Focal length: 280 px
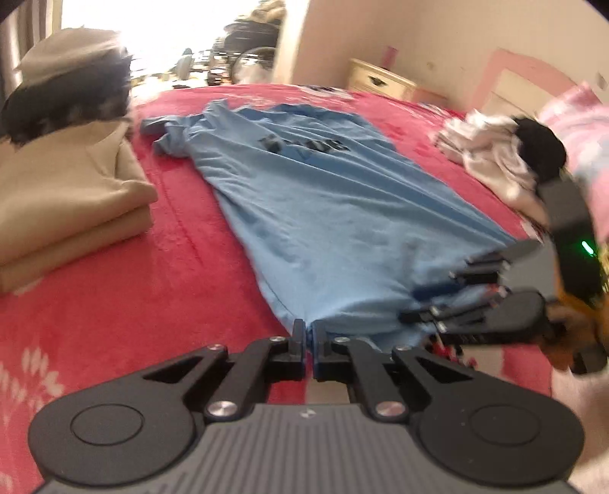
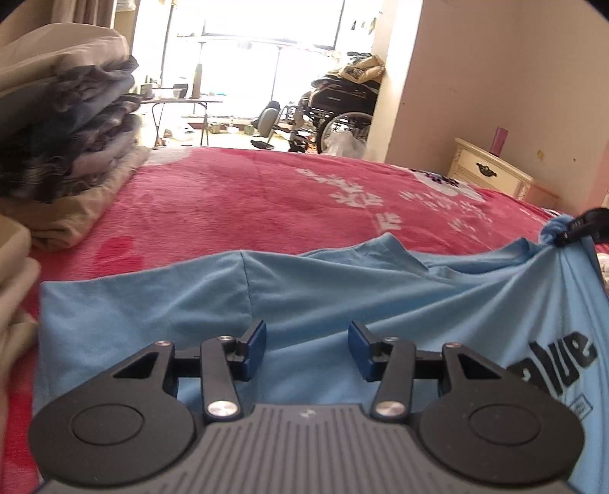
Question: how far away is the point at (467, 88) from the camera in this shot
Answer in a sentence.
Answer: The point at (467, 88) sits 130.0 cm from the camera.

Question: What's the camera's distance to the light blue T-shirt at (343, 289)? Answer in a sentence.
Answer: The camera is separated from the light blue T-shirt at (343, 289) by 20.5 cm.

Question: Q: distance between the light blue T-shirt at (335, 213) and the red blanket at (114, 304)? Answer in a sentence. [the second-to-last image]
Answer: The vector from the light blue T-shirt at (335, 213) to the red blanket at (114, 304) has a length of 26.4 cm.

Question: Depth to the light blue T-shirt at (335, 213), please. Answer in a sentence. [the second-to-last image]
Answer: Measured from the camera, the light blue T-shirt at (335, 213) is 34.6 cm away.

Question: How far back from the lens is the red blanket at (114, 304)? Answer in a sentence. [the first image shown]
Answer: From where the picture was taken, the red blanket at (114, 304) is about 20.5 cm away.

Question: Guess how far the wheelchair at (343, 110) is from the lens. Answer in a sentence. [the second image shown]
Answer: The distance between the lens and the wheelchair at (343, 110) is 173.6 cm.

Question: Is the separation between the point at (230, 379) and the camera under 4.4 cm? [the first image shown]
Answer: Nope.

